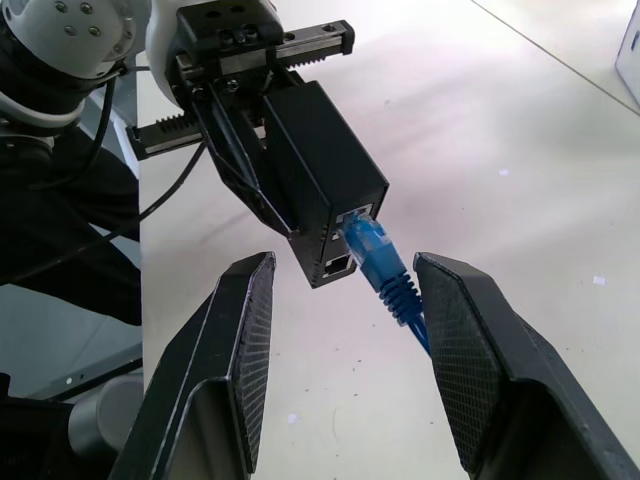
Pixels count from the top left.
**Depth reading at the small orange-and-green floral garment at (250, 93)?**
This photo doesn't show any small orange-and-green floral garment.

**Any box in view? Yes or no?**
yes

